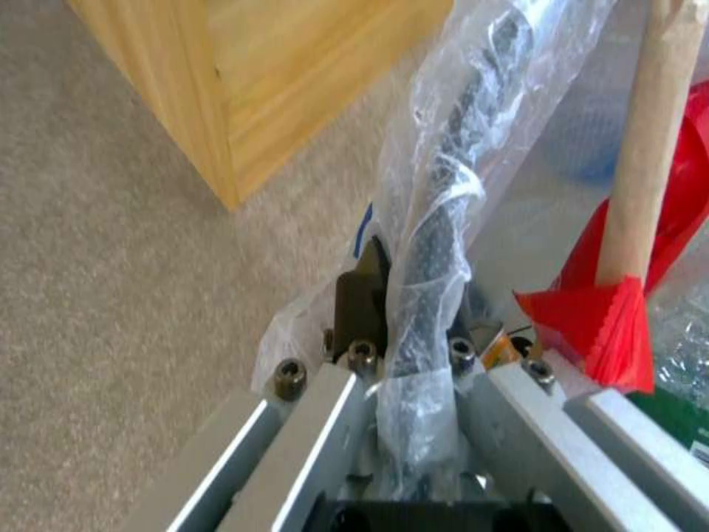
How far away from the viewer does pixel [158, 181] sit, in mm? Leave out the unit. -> 483
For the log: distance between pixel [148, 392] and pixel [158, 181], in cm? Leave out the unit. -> 21.6
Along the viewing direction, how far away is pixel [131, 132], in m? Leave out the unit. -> 0.506
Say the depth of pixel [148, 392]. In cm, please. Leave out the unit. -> 38.7
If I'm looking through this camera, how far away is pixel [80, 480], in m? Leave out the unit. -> 0.349
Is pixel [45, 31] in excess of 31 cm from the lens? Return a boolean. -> true
